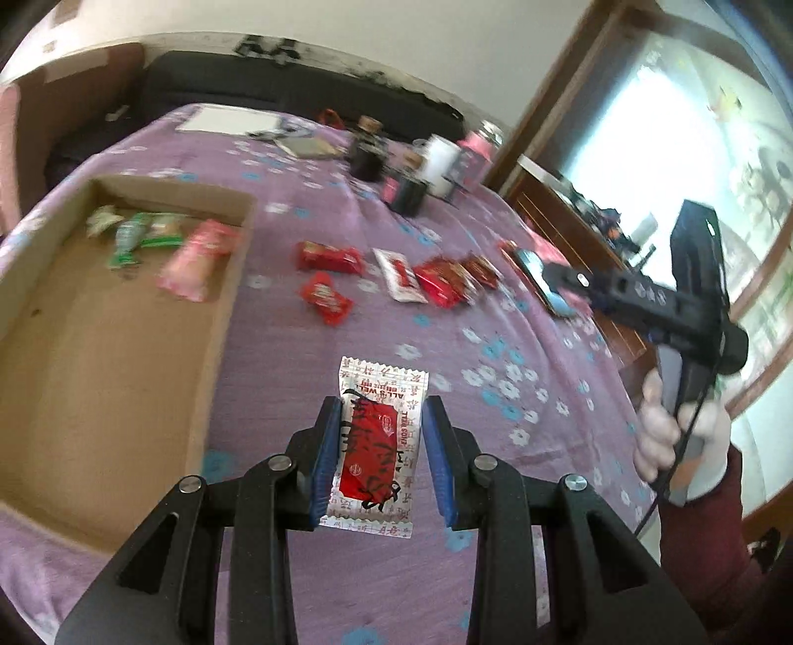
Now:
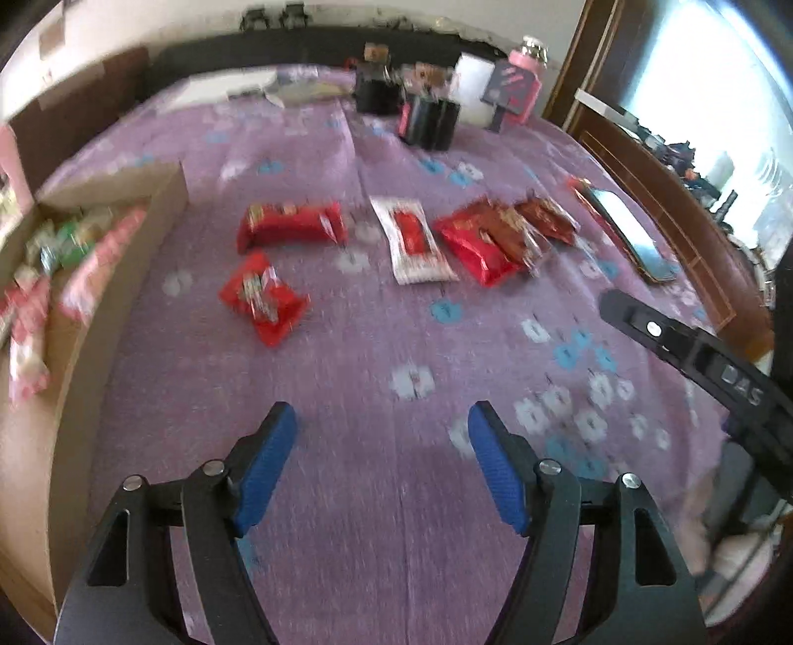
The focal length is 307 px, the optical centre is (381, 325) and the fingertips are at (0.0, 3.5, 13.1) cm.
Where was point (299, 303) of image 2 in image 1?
[347, 304]
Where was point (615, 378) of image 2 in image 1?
[523, 367]
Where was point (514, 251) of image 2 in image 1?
[459, 289]
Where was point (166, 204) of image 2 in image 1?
[249, 225]
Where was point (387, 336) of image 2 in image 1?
[392, 328]
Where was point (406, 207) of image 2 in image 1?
[396, 257]
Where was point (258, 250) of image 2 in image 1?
[317, 271]
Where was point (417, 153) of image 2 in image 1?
[396, 216]
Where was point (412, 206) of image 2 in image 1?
[400, 257]
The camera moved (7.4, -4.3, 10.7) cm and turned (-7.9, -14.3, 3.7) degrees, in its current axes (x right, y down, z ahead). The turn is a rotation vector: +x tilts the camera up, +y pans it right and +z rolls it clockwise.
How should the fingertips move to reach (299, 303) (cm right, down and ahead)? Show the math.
In image 1: (347, 304)
Lens distortion: small
Corrected for the turn = (347, 304) rotated by (7.9, 14.3, -3.7) degrees = (421, 260)
Shift in x = 421 - 299 = 122 px
Pixels from centre = 421 - 381 = 40 px
Depth = (focal length * move right - pixels from centre * move ahead) / shift = (307 * 7.4 - 40 * 10.7) / 122 = (2271.8 - 428) / 122 = 1843.8 / 122 = 15.1 cm
Right of the camera ≈ -4.2 cm
Down from the camera ≈ -1.1 cm
From the fingertips = (right, down, depth) - fingertips = (-4.2, -1.1, 15.1) - (0.0, 3.5, 13.1) = (-4.2, -4.6, 2.0) cm
Between the fingers? no
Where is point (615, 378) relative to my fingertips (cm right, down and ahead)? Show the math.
In image 1: (523, 367)
Lens distortion: too large to triangulate
Estimated depth ≈ 16.5 cm
Right of the camera ≈ 16.2 cm
Down from the camera ≈ 3.7 cm
From the fingertips = (right, down, depth) - fingertips = (16.2, 3.7, 16.5) - (0.0, 3.5, 13.1) = (16.2, 0.2, 3.4) cm
Between the fingers? no
